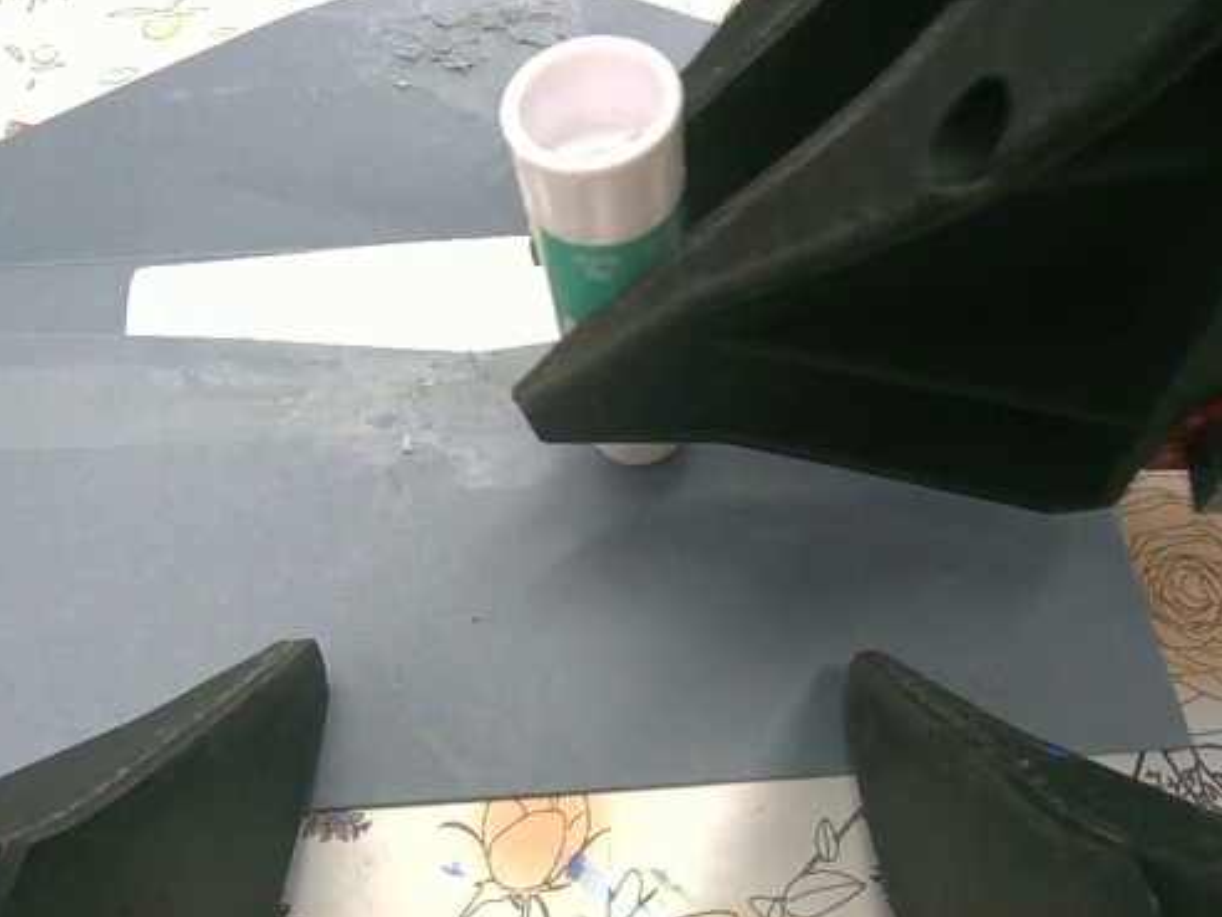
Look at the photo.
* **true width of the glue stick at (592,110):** 1.8 centimetres
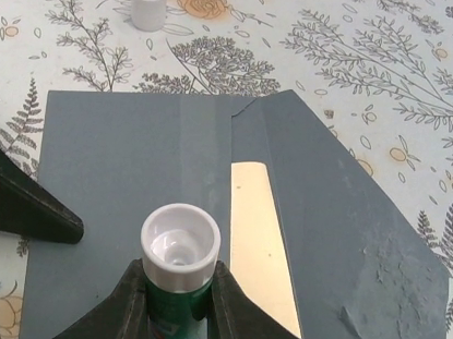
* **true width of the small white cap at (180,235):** 1.8 centimetres
